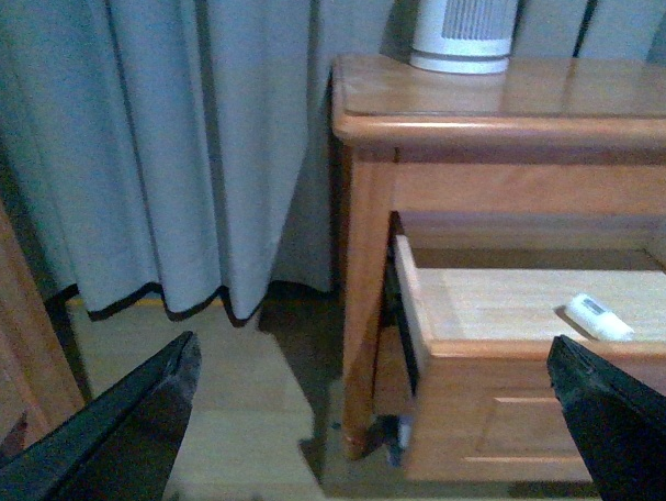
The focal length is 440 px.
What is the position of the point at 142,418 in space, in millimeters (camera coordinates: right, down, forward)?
(-34, 29, 76)

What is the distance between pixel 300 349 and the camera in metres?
0.828

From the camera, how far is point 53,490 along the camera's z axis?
0.187 feet

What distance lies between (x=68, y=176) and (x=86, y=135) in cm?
7.0

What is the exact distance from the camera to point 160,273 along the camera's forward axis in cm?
83.7

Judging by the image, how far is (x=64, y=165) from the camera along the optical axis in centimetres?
67.4

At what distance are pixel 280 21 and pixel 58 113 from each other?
1.150ft

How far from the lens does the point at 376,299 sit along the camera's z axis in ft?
1.455

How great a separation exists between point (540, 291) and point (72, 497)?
44.7cm

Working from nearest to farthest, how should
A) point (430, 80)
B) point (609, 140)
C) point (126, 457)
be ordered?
point (126, 457), point (609, 140), point (430, 80)

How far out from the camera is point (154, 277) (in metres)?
0.877

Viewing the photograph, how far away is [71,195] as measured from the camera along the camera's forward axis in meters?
0.700

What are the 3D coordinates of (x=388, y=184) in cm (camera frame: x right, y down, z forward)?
(4.8, -5.7, 38.1)

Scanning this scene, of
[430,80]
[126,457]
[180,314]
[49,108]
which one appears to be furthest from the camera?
[180,314]

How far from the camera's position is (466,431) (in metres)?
0.293

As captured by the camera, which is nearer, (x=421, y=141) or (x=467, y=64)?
(x=421, y=141)

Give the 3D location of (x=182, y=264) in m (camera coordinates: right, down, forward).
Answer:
(-0.276, 0.025, 0.802)

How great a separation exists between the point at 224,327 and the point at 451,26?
2.143ft

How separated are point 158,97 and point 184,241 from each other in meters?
0.246

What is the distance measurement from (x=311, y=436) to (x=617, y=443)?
25.46 inches

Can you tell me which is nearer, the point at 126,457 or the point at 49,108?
the point at 126,457

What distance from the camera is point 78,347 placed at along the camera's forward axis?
0.805 meters

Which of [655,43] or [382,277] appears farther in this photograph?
[655,43]
